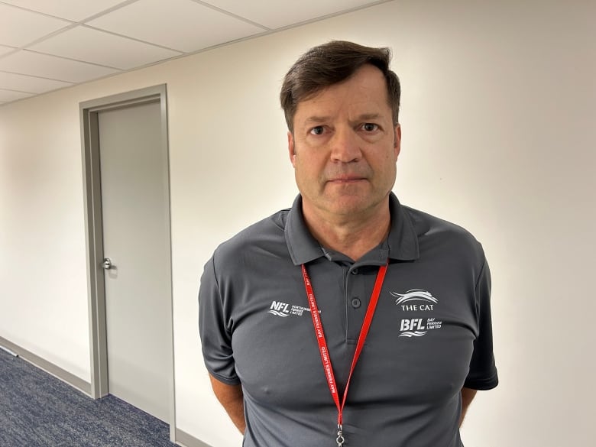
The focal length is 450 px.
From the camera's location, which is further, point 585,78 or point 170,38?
point 170,38

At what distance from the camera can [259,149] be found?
7.69ft

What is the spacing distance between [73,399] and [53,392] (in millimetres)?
245

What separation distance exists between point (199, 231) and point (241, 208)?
0.37m

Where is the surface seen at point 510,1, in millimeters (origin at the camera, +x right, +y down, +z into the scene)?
(730, -762, 1562)

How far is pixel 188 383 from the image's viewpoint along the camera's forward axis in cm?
284

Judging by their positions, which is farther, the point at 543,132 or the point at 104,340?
the point at 104,340

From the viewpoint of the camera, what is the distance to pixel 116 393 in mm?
3598

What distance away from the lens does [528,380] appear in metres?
1.65

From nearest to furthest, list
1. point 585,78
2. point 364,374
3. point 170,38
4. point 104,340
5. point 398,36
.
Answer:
point 364,374
point 585,78
point 398,36
point 170,38
point 104,340

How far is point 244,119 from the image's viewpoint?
2391mm

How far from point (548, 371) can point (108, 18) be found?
7.34ft

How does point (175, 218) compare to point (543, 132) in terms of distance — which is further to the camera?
point (175, 218)

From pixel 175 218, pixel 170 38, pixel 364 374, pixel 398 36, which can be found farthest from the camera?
pixel 175 218

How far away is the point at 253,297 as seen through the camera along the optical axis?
1.09 metres

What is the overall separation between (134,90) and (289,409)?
8.35ft

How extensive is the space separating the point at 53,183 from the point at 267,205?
2.37m

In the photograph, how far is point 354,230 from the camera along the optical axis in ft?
3.46

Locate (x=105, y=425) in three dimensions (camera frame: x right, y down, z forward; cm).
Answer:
(-134, 140, 315)

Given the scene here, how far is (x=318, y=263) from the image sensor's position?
3.49 feet

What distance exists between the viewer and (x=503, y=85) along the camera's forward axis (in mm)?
1600

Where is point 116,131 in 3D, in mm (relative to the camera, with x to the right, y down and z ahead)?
(-1326, -670, 3316)

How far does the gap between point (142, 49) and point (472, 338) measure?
2.21 m
